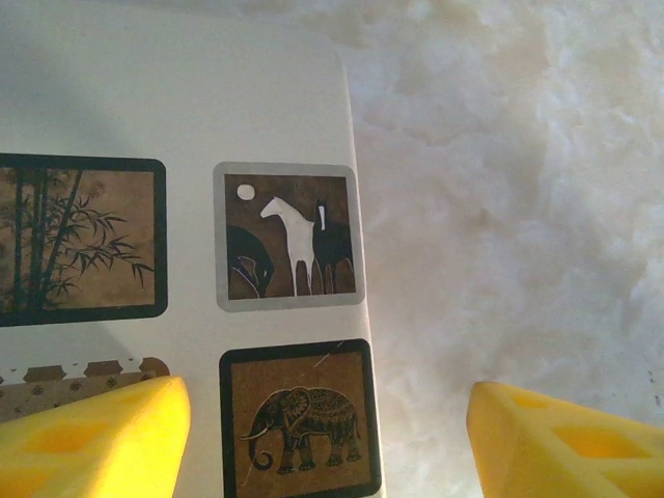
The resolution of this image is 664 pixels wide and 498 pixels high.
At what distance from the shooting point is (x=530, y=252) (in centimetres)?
23.3

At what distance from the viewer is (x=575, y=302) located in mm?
236

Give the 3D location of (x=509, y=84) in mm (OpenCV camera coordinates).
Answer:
(114, -104, 251)

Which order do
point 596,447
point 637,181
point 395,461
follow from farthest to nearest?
point 637,181 > point 395,461 > point 596,447

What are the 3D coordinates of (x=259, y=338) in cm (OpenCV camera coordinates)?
(-1.6, 2.1, 9.8)

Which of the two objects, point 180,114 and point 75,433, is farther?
point 180,114

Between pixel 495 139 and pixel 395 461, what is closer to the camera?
pixel 395 461

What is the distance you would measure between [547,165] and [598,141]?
0.049 metres

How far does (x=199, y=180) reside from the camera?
0.334 feet

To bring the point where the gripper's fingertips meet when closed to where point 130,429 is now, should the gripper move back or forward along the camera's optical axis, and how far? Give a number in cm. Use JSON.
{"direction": "back", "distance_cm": 2.4}

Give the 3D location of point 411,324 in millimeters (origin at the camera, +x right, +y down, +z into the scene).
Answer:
(43, 36, 205)

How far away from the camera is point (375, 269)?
8.04 inches

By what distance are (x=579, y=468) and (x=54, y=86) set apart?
0.129 m

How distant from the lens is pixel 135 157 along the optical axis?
98 millimetres

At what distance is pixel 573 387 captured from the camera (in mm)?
226

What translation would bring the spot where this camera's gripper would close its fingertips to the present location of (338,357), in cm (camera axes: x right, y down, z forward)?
(0.3, -0.8, 0.9)

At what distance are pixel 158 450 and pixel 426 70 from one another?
231 millimetres

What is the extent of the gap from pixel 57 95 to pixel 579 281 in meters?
0.263

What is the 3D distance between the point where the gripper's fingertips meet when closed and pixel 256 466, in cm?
2.3

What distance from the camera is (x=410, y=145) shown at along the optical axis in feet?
0.730

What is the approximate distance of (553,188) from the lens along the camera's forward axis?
0.246m

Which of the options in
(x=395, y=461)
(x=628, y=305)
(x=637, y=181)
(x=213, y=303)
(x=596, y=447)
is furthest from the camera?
(x=637, y=181)

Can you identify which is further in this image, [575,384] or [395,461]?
[575,384]

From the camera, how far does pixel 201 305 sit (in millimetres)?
96

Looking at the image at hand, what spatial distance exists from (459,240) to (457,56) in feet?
0.370

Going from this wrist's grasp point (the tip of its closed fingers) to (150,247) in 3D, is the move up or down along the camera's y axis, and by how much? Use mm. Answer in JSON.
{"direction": "up", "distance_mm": 35}
